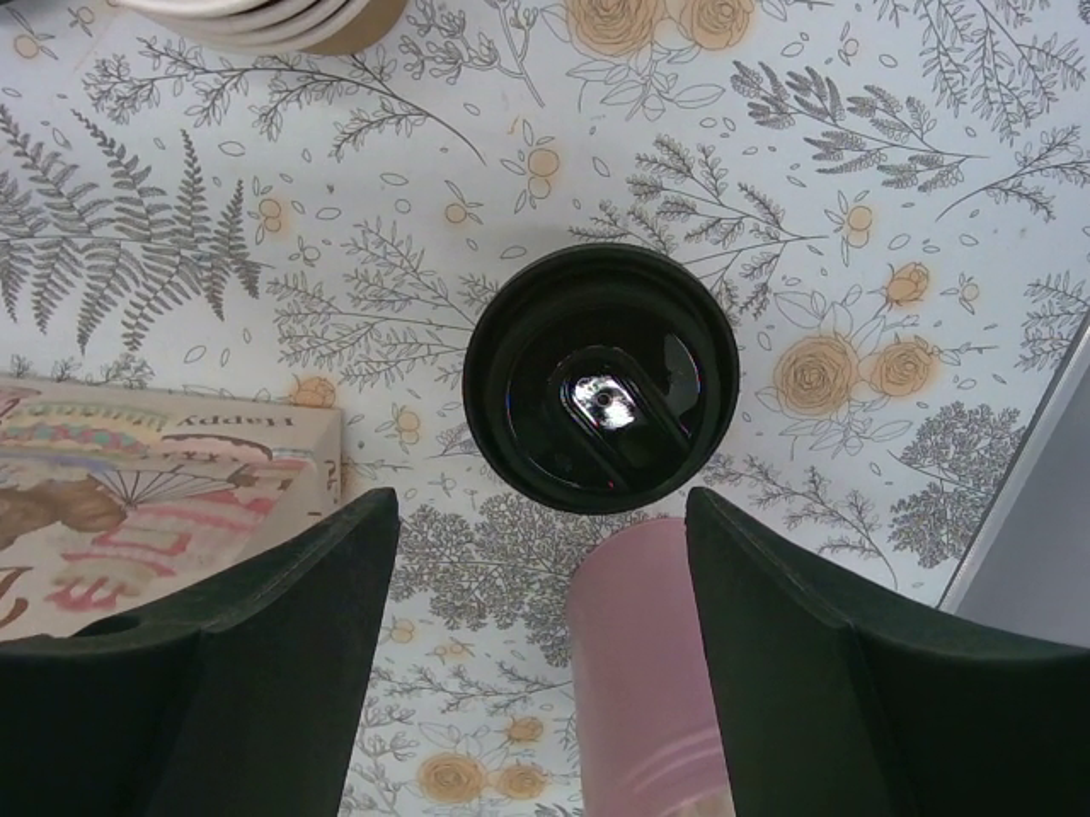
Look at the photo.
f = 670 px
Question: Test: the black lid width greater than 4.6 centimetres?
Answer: yes

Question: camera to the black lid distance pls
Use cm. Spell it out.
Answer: twenty centimetres

